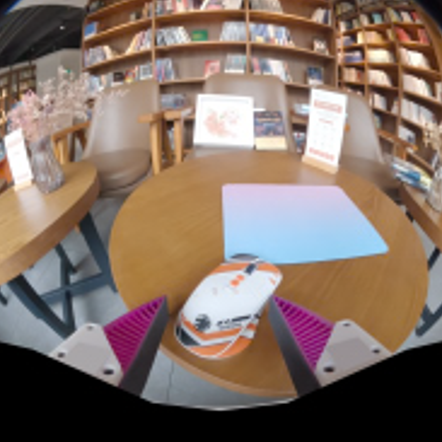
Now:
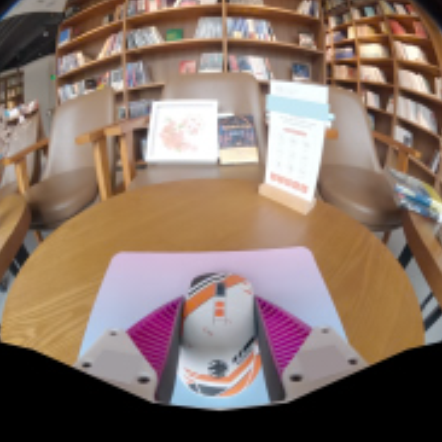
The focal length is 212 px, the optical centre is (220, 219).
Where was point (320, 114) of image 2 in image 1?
[341, 111]
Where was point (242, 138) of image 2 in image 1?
[273, 129]
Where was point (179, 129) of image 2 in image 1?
[221, 119]
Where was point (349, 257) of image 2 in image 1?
[363, 194]
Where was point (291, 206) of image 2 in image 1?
[323, 169]
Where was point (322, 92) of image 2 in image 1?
[343, 98]
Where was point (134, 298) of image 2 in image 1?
[249, 202]
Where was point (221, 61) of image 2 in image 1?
[244, 63]
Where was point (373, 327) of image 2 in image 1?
[384, 224]
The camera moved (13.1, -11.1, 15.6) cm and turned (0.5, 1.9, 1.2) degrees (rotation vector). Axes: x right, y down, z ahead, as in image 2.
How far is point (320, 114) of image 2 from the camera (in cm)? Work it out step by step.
In image 1: (341, 111)
Lens distortion: too large to triangulate
Estimated depth ≈ 25.7 cm
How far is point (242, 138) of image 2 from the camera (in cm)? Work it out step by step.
In image 1: (273, 129)
Lens distortion: too large to triangulate
Estimated depth ≈ 80.1 cm
